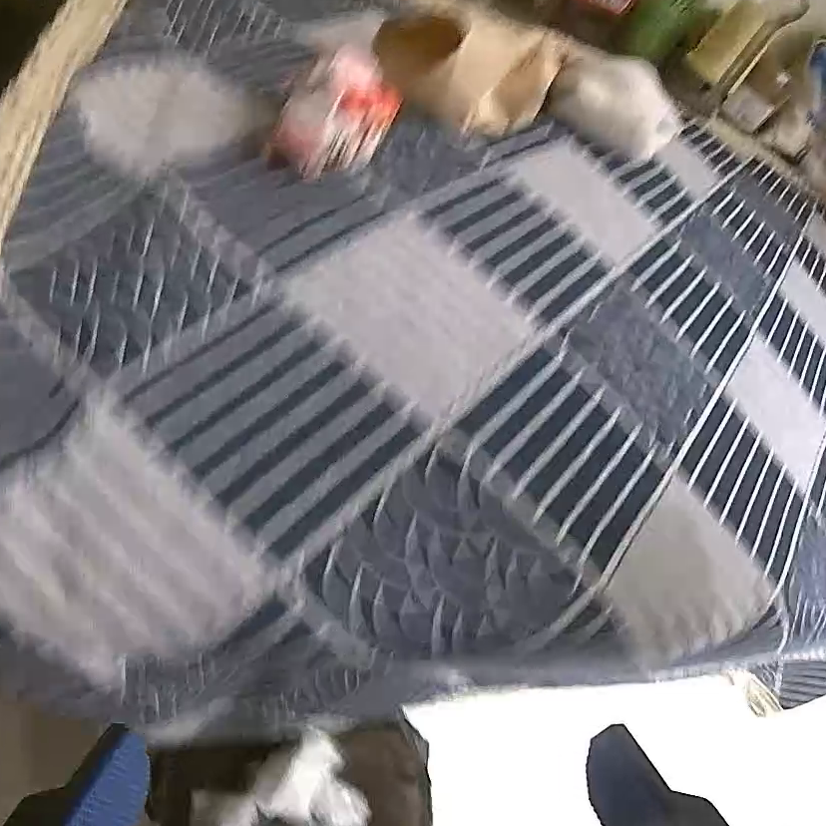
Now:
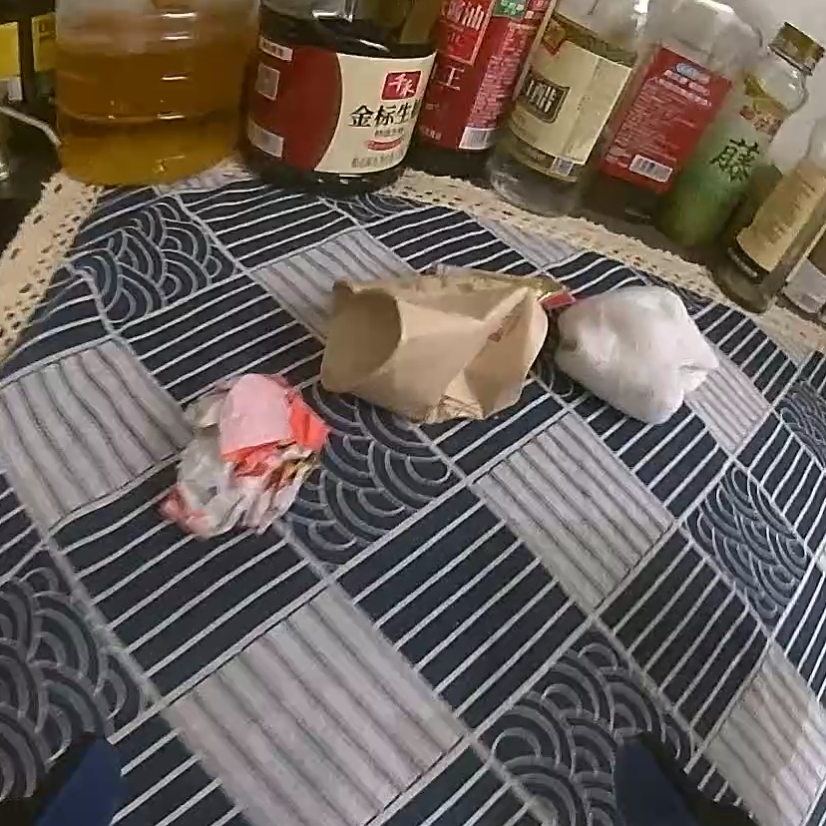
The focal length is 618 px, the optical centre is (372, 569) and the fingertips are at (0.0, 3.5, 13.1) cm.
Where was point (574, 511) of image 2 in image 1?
[586, 200]
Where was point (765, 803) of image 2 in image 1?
[779, 449]
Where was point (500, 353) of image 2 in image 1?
[521, 80]
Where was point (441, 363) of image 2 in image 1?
[484, 69]
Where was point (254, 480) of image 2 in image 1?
[355, 115]
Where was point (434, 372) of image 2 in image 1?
[478, 77]
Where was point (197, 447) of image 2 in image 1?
[295, 101]
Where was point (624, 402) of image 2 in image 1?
[613, 137]
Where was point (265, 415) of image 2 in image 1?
[362, 71]
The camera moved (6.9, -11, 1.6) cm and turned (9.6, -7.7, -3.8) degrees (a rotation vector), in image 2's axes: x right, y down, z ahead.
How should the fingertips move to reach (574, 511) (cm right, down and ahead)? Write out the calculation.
In image 1: (586, 200)
Lens distortion: too large to triangulate
Depth by eye ≈ 25.4 cm
Right of the camera ≈ 8.7 cm
Down from the camera ≈ -2.5 cm
Offset = (right, down, depth) - fingertips = (8.7, -2.5, 25.4) - (0.0, 3.5, 13.1) = (8.7, -6.0, 12.3) cm
If I closed now, would that point be between the fingertips? no
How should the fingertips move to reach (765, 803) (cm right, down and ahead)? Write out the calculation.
In image 1: (779, 449)
Lens distortion: too large to triangulate
Depth by eye ≈ 21.9 cm
Right of the camera ≈ 17.5 cm
Down from the camera ≈ 10.4 cm
Offset = (right, down, depth) - fingertips = (17.5, 10.4, 21.9) - (0.0, 3.5, 13.1) = (17.5, 6.9, 8.8) cm
If I closed now, would that point be between the fingertips? no
